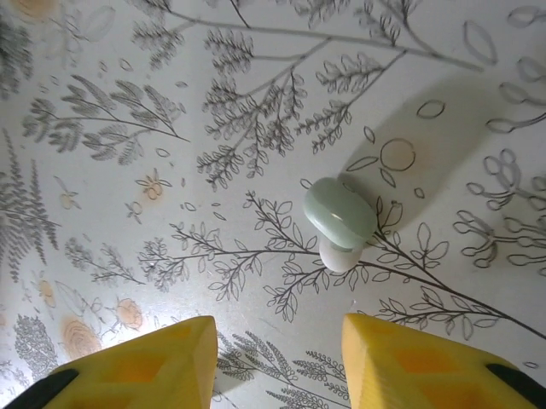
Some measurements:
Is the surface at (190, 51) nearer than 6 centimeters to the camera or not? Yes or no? No.
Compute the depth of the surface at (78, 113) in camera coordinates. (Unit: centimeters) 14.8 centimeters.
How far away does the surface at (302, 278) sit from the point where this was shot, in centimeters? 11.3 centimeters.
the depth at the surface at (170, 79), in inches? 4.7 inches.
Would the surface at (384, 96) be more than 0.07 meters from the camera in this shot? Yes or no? Yes.
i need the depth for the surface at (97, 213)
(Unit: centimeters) 15.7 centimeters.
